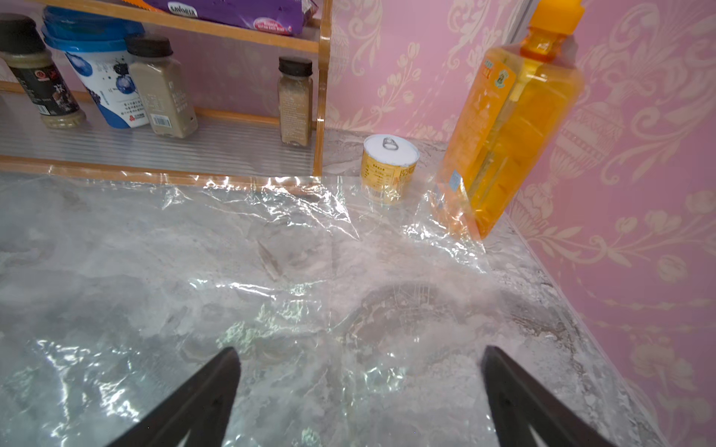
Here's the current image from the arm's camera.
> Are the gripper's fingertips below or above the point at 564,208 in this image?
Below.
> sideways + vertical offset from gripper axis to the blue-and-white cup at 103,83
Left: 30.5 cm and up: 9.2 cm.
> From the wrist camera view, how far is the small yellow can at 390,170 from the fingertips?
~25.1 cm.
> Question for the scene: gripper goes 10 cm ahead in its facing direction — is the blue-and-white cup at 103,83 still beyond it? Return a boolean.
True
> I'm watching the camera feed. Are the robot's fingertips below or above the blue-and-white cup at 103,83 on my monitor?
Below.
